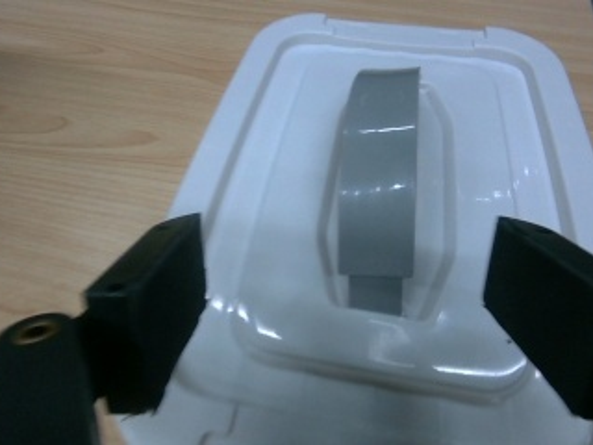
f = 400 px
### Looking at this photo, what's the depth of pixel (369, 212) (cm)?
12.9 cm

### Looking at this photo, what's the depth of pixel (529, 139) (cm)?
19.2 cm

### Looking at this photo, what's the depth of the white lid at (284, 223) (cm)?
16.9 cm

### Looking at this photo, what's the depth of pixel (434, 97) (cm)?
21.2 cm

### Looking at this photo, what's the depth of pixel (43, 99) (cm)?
22.3 cm

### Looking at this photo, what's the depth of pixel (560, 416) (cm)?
12.3 cm

